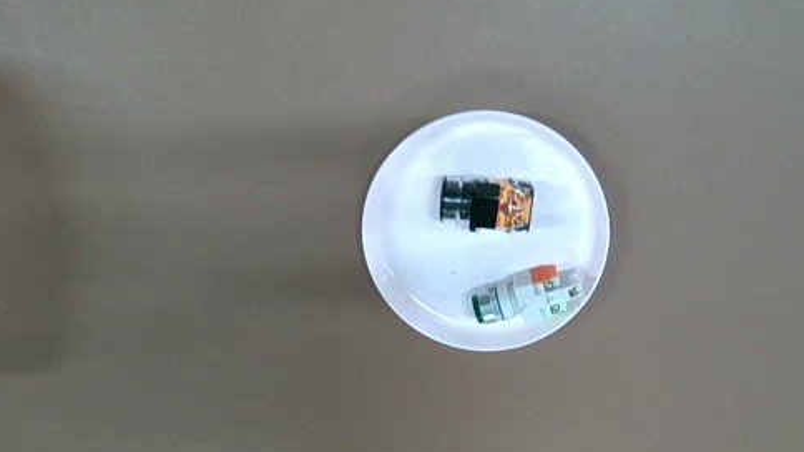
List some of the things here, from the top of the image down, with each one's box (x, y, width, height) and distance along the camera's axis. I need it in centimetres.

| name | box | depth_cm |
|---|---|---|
| white round plate | [362, 111, 248, 240] | 50.5 |
| black and orange battery | [440, 176, 95, 57] | 46.0 |

